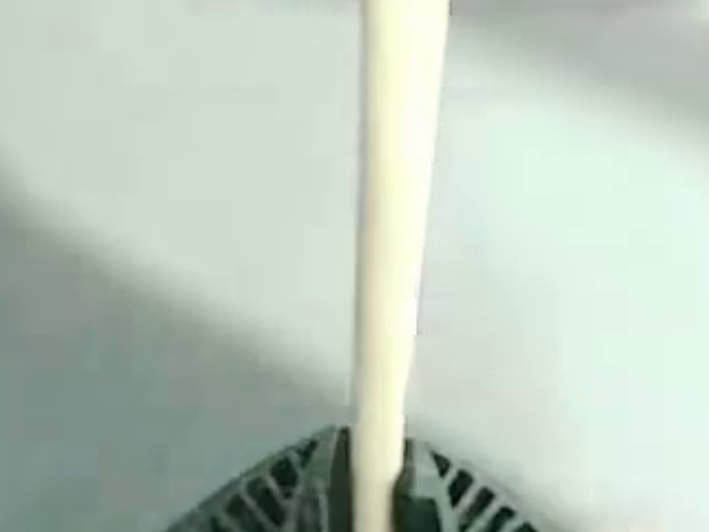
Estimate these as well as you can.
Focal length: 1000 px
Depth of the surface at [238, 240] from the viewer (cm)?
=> 58.0 cm
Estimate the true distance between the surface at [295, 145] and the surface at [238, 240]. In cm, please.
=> 7.8 cm
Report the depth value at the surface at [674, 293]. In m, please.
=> 0.430 m
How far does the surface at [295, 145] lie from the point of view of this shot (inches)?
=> 20.9 in
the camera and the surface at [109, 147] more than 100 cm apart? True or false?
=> false
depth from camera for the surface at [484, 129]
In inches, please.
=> 18.1 in
